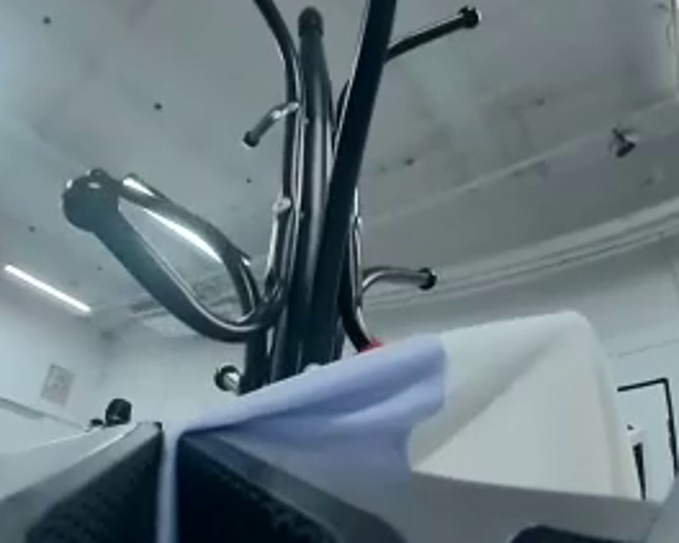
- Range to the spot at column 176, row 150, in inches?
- The spot at column 176, row 150 sits about 117.5 inches away.
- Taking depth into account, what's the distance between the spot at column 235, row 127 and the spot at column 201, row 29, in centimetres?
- 84.1 centimetres or so.
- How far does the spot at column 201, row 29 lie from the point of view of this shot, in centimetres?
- It's 218.3 centimetres away.
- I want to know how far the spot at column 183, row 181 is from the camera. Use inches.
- Approximately 129.7 inches.
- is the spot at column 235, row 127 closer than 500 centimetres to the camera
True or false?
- true
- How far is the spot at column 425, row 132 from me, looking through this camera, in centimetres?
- I'd say 313.8 centimetres.
